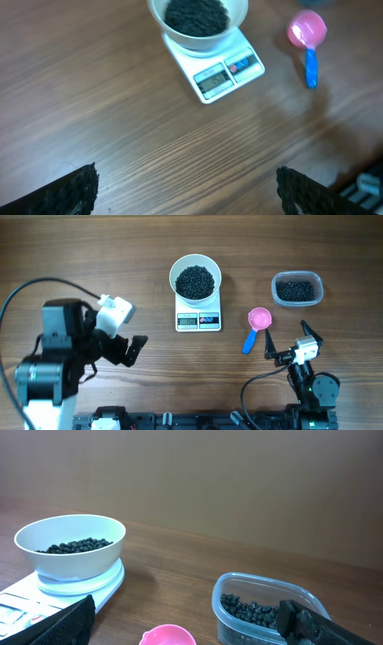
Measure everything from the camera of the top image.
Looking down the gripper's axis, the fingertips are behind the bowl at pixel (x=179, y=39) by 0.277 m.
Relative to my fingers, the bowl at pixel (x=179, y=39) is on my left.
